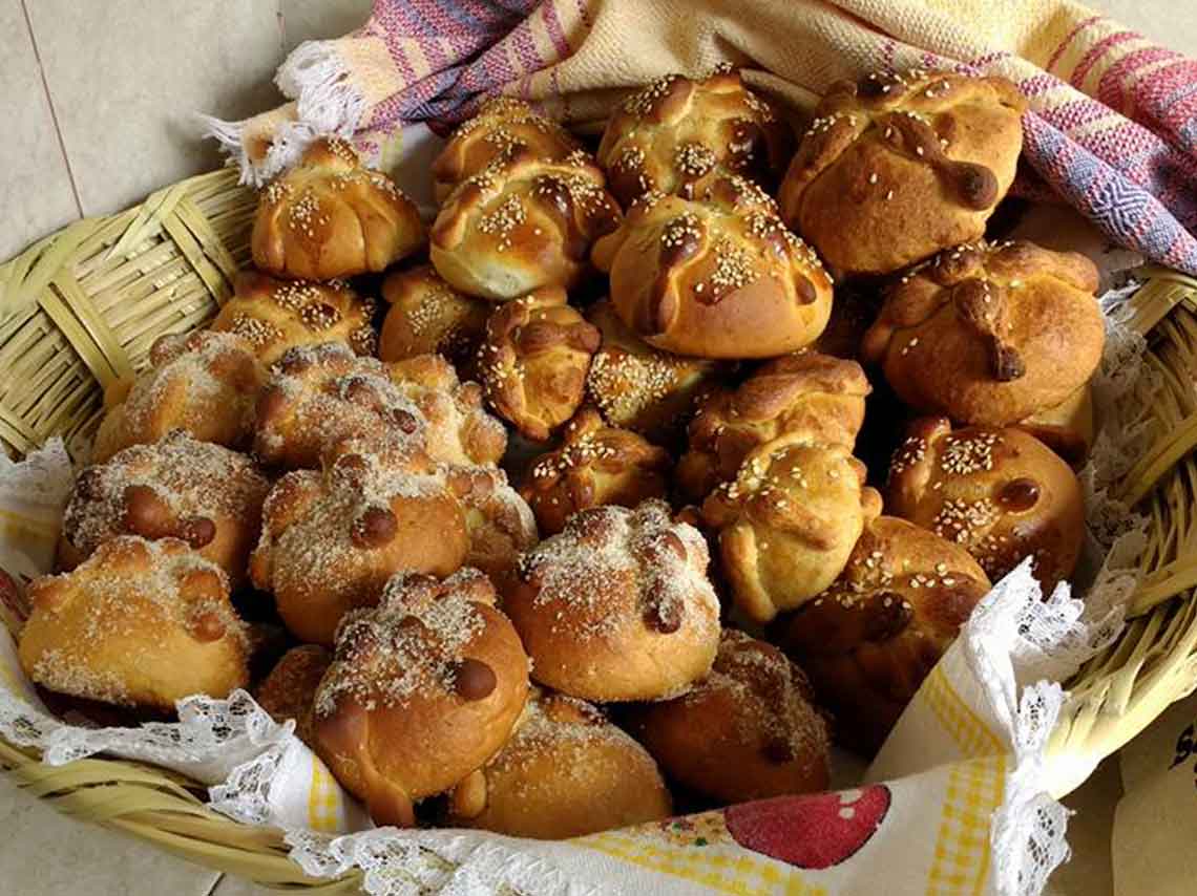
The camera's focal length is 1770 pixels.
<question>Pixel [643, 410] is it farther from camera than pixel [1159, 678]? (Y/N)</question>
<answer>Y.</answer>
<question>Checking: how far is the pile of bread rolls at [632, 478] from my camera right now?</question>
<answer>About 78.1 centimeters.</answer>
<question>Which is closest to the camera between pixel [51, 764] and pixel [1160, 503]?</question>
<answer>Pixel [51, 764].</answer>
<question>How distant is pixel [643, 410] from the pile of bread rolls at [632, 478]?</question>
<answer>About 3.8 centimeters.</answer>
